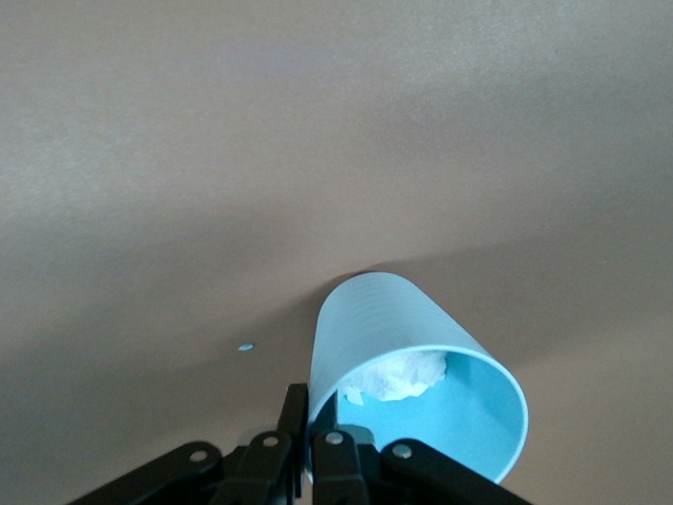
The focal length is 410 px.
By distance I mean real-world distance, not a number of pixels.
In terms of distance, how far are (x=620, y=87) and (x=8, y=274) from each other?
309 mm

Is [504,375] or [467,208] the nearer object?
[504,375]

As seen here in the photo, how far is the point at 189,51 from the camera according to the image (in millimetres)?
177

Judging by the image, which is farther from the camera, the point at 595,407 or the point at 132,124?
the point at 595,407

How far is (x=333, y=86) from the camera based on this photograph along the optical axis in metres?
0.19

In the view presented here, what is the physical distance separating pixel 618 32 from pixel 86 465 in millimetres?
356

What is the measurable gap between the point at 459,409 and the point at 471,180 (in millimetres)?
108

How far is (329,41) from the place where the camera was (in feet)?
0.60

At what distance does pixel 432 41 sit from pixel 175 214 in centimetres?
14.3

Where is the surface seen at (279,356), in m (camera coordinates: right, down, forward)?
(-0.031, 0.056, 0.222)

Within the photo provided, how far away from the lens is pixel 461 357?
0.595 ft

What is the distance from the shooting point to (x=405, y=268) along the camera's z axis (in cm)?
21.4

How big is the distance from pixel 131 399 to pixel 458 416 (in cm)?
17.1

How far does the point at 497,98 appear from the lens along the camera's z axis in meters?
0.19

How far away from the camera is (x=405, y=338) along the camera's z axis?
136 mm

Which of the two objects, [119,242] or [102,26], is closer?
[102,26]

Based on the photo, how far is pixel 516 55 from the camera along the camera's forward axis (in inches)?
7.39

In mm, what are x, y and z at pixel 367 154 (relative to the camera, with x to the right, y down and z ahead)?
(15, -47, 196)

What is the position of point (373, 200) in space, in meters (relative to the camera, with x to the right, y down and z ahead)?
(0.018, -0.026, 0.203)

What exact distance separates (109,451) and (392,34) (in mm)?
265

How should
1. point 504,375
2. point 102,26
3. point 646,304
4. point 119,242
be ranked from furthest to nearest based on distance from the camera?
point 646,304 > point 119,242 > point 102,26 > point 504,375

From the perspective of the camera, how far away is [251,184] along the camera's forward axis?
0.646 feet

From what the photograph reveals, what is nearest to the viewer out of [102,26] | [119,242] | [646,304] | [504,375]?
[504,375]
